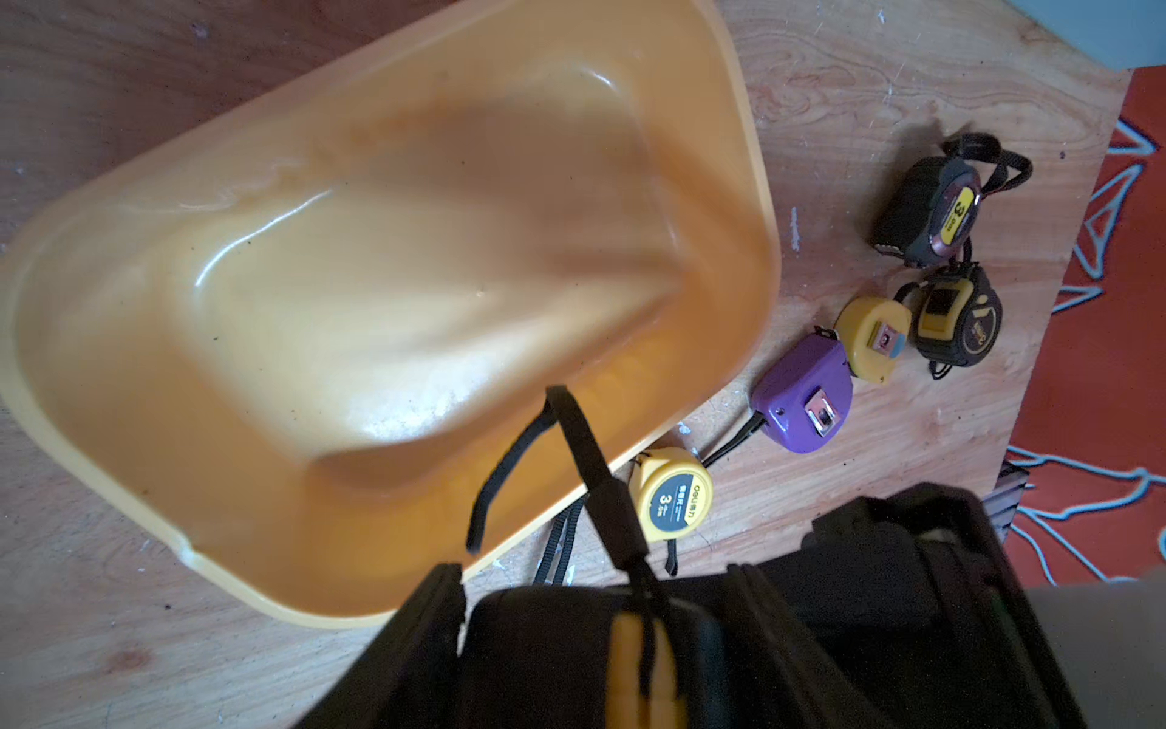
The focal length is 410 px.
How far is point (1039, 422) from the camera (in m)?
0.512
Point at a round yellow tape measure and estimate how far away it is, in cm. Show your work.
Pixel: (670, 482)
Edge pixels: (660, 448), (685, 534)
Apparent size = √((685 − 660)² + (534 − 448)²) = 90 px
Physical size ≈ 5.9 cm
Distance = focal length × physical size / apparent size = 410 × 5.9 / 90 = 26.9 cm
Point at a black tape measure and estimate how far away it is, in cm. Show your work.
Pixel: (920, 231)
Edge pixels: (912, 166), (972, 223)
Apparent size = √((972 − 912)² + (223 − 166)²) = 83 px
Physical size ≈ 5.5 cm
Distance = focal length × physical size / apparent size = 410 × 5.5 / 83 = 27.2 cm
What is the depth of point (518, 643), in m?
0.072
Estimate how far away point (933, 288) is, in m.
0.328
